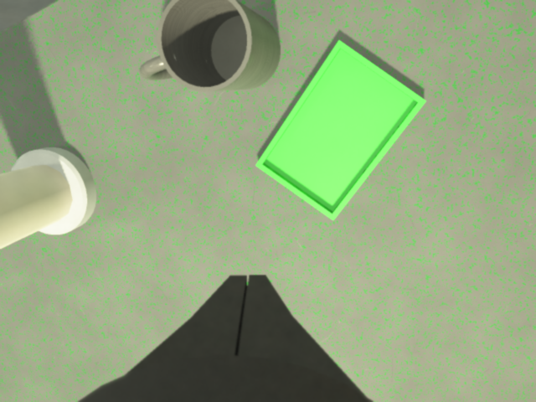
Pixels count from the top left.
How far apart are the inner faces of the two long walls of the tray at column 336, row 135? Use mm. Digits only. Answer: 78
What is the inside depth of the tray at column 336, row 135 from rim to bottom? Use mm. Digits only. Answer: 9
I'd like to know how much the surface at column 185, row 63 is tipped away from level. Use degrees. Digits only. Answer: 90
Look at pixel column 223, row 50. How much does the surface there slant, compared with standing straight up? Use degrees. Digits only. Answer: 90
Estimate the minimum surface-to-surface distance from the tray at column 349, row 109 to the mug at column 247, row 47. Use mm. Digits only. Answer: 33
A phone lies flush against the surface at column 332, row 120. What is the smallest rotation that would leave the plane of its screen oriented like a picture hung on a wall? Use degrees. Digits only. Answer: 90
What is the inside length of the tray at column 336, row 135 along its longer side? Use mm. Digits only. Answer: 120
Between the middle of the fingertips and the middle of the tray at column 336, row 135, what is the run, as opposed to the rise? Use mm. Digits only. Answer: 29
